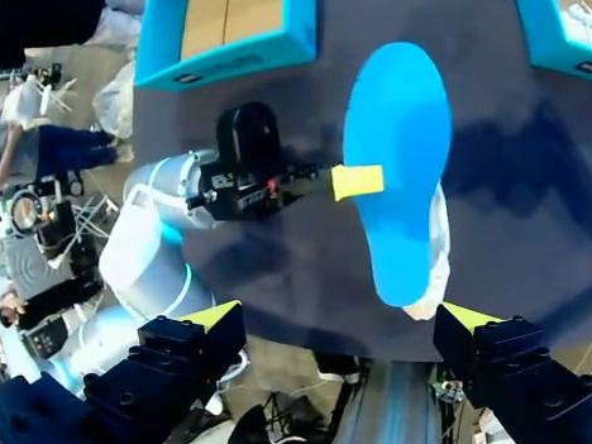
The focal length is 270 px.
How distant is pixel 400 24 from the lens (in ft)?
1.153

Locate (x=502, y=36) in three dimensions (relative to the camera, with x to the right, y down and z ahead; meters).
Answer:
(0.353, -0.336, 0.278)

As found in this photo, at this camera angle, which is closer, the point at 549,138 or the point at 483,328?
the point at 483,328

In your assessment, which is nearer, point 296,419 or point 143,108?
point 143,108

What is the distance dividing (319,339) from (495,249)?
1.442ft

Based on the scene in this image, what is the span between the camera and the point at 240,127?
22.9 centimetres

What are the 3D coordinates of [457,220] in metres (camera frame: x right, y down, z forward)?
(0.283, 0.000, 0.410)

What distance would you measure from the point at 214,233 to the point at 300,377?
160.5 centimetres

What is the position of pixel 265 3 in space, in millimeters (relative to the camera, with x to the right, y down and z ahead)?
(-90, -459, 425)

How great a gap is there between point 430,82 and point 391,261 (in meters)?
0.168

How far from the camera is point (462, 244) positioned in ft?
1.365

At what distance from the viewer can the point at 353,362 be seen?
108.4cm

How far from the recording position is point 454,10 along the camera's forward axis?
0.301 m

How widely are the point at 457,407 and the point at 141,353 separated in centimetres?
149.4

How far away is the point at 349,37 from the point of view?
1.292ft

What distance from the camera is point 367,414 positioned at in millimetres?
671

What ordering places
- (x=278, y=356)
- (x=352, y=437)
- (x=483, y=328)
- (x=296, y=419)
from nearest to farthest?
1. (x=483, y=328)
2. (x=352, y=437)
3. (x=278, y=356)
4. (x=296, y=419)

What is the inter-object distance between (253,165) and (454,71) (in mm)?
379

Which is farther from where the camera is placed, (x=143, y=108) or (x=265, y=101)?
(x=143, y=108)

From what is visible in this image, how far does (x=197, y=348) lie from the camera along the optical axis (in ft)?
0.256

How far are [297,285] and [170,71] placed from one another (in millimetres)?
512

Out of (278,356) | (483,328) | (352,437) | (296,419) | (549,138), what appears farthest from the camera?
(296,419)

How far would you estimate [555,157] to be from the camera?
0.297m
